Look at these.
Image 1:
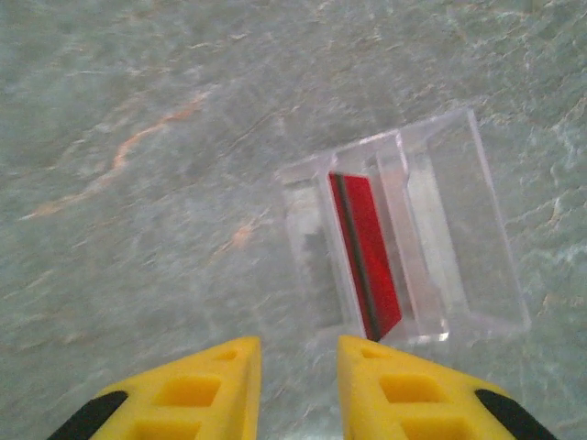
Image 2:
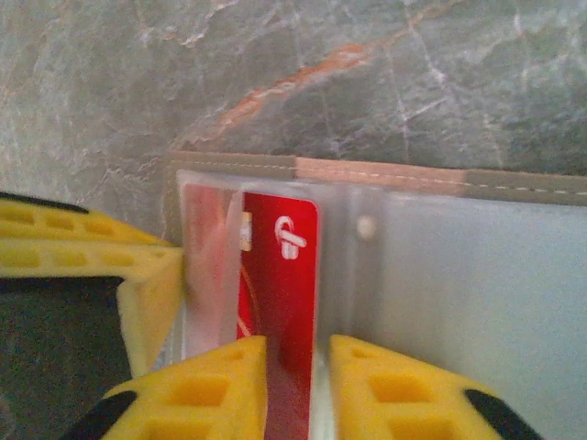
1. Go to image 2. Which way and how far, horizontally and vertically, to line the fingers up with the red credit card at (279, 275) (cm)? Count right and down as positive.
-0.5, -1.7
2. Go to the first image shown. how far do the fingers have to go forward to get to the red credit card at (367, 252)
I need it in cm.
9.9
